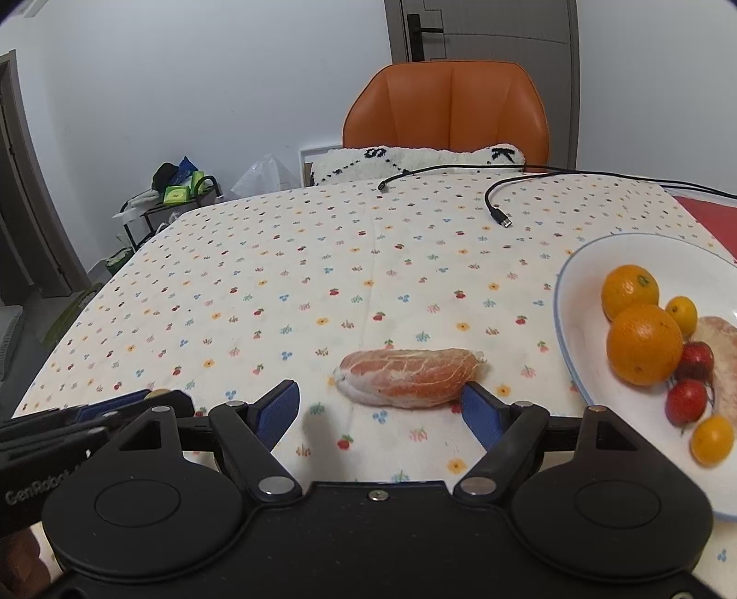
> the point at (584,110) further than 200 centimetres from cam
no
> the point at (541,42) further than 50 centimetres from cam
yes
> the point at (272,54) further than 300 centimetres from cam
no
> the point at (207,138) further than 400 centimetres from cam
no
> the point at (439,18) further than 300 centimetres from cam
no
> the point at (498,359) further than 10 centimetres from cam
yes
